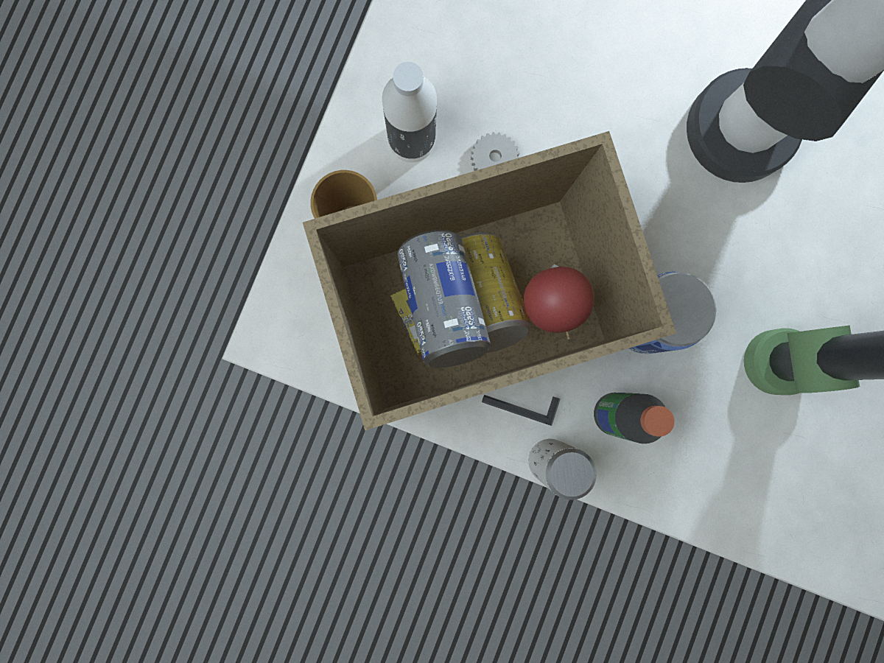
(1) What's the depth to the hex key at (524, 411)? Roughly is fine. Tell me briefly.
Solution: Roughly 87 centimetres.
(2) I'd like the distance from the camera to the bottle at (633, 417). Roughly is fine. Tell me briefly.
Solution: It's 74 centimetres away.
(3) How far is the can at (443, 299) from where the picture was taken? Roughly is fine. Tell me briefly.
Solution: The can at (443, 299) sits about 67 centimetres away.
(4) How much farther from the viewer is the surface at (340, 572) than the surface at (633, 401)? Roughly is fine. Tell me briefly.
Solution: Just about 77 centimetres.
(5) How far into the scene is the surface at (609, 169), counting from the camera? Roughly is fine. Tell me briefly.
Solution: Depth: 68 centimetres.
